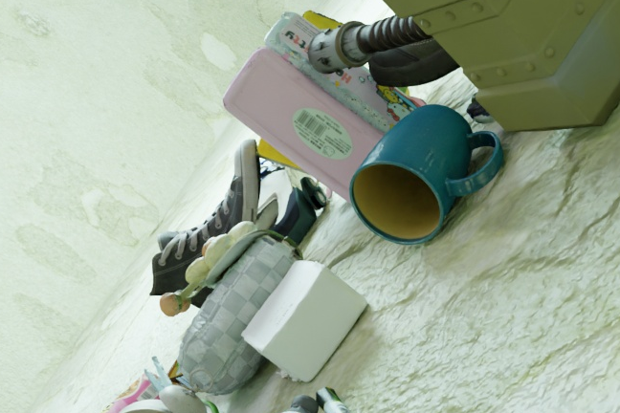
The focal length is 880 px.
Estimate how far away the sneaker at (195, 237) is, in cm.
111.2
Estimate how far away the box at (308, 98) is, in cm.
87.2
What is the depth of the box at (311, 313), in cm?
79.2
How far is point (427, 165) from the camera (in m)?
0.687
